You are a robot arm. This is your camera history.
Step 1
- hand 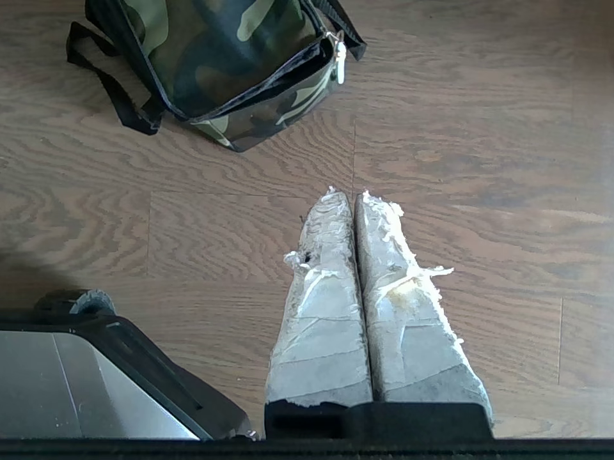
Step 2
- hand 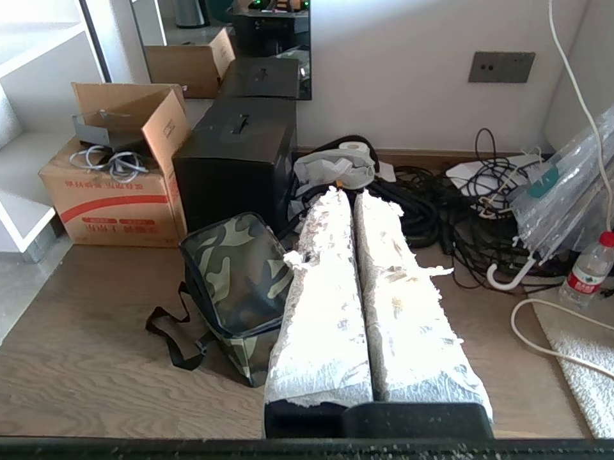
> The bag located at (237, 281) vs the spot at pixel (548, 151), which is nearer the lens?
the bag located at (237, 281)
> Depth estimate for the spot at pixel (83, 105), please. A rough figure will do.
115 cm
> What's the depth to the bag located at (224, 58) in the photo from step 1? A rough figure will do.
45 cm
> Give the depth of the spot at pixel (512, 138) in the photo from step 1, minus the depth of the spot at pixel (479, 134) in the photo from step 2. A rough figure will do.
-75 cm
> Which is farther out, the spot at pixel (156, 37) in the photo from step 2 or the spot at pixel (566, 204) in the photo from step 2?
the spot at pixel (156, 37) in the photo from step 2
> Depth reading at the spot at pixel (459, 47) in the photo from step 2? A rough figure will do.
118 cm
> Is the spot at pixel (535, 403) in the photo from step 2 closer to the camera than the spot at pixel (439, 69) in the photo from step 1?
no
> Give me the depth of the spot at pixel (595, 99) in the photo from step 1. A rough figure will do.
60 cm
